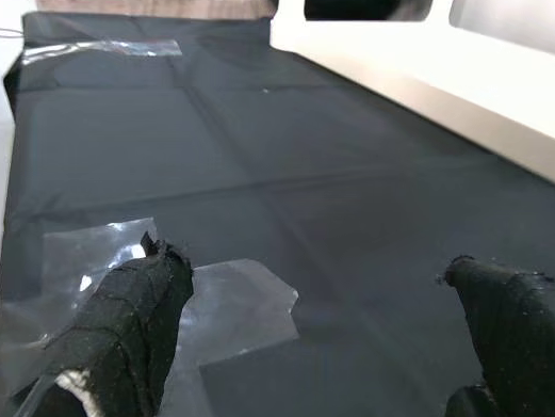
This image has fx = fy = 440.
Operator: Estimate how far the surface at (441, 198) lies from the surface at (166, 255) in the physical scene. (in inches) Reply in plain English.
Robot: Close to 8.7 in.
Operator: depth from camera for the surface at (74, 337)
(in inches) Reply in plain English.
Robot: It's roughly 2.6 in from the lens.
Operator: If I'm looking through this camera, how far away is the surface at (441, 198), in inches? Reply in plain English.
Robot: The camera is 10.8 in from the surface at (441, 198).
